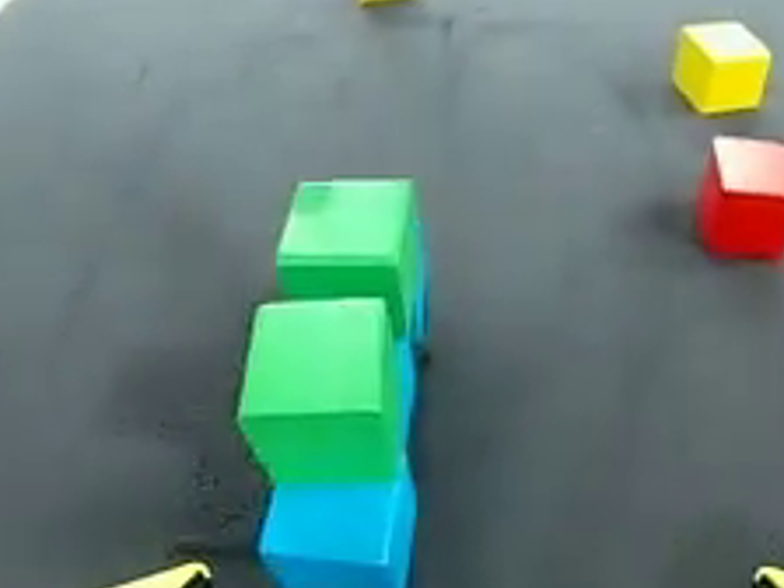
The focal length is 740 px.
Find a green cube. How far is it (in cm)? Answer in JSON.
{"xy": [316, 414], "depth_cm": 14.4}
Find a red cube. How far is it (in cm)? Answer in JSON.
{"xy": [750, 204], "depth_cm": 23.3}
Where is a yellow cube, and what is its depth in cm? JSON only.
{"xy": [719, 68], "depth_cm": 28.8}
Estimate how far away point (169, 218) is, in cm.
27.1
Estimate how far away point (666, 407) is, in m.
0.212
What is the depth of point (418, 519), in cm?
19.1
